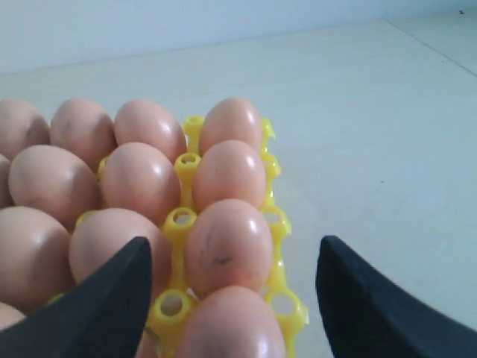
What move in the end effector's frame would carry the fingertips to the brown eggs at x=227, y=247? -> left 0.3 cm, down 2.0 cm and forward 3.9 cm
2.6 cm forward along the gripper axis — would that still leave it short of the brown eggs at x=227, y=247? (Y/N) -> Y
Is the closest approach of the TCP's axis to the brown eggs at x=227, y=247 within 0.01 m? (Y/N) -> N
